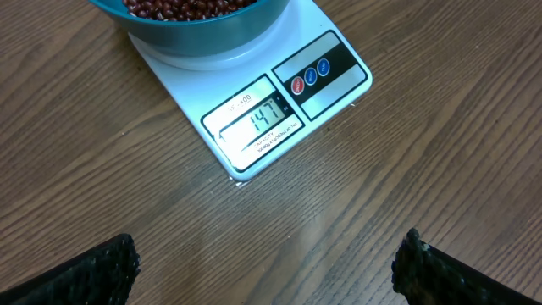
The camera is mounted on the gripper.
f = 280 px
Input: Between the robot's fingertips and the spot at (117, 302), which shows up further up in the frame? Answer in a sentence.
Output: In the frame, the robot's fingertips appear further up.
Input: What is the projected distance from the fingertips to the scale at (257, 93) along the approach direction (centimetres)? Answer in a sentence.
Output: Depth-wise, along the approach, the scale at (257, 93) lies in front of the fingers by 15.6 cm.
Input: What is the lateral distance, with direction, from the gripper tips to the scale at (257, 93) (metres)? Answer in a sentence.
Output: With respect to the gripper tips, the lateral displacement of the scale at (257, 93) is 0.012 m left.
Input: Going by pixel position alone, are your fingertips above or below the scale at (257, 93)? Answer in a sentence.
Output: In the photo, the fingertips are below the scale at (257, 93).
